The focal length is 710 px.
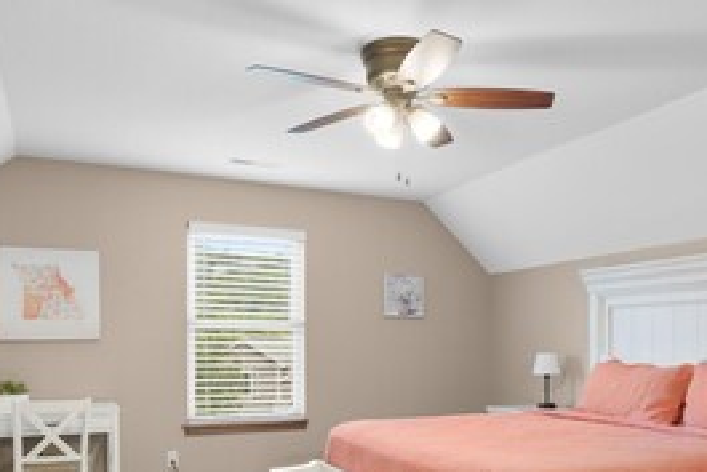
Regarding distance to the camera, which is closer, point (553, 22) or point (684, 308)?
point (553, 22)

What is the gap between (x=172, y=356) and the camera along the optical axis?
5185 mm

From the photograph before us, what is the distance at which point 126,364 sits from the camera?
506 cm

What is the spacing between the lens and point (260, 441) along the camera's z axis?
208 inches

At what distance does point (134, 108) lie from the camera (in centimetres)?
400

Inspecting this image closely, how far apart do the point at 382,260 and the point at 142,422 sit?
2232 mm

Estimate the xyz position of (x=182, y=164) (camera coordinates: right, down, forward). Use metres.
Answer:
(-1.13, -0.45, 5.08)

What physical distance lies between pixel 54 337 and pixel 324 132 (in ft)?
7.57

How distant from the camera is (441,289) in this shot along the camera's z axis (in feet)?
20.1

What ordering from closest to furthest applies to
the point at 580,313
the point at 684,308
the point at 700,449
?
the point at 700,449 → the point at 684,308 → the point at 580,313

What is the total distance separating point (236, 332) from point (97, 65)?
8.09ft

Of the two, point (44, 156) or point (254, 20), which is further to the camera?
point (44, 156)

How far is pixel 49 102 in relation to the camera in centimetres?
395

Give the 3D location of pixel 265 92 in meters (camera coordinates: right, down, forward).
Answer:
(-0.41, -0.68, 3.70)

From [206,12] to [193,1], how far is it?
0.29 feet

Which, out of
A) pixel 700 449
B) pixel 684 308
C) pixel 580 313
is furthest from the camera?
pixel 580 313

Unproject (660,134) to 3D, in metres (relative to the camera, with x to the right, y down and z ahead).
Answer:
(1.70, -0.54, 3.90)

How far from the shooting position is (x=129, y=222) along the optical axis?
5207 mm

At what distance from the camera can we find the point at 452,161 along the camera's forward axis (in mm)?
4884

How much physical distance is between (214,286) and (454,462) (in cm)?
303

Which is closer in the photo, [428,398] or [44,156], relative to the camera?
[44,156]

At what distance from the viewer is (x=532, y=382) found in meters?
5.73

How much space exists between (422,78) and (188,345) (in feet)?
10.6
